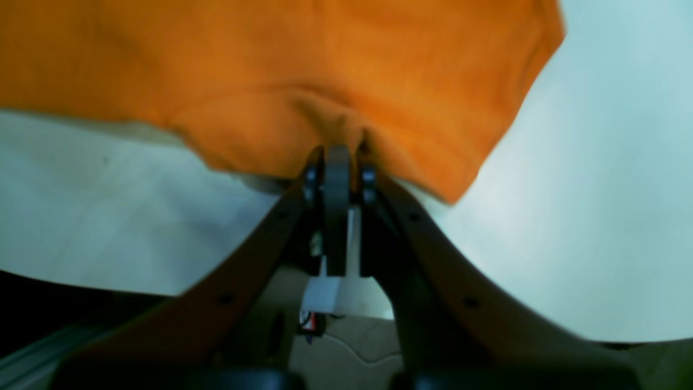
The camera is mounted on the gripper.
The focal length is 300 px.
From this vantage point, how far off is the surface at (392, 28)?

0.164 metres.

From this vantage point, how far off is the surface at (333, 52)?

0.165 metres.

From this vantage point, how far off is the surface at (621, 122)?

0.172 metres.

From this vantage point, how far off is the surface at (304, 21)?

0.164 metres.

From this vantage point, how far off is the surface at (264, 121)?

0.172 metres.

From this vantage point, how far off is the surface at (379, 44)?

0.166 metres.

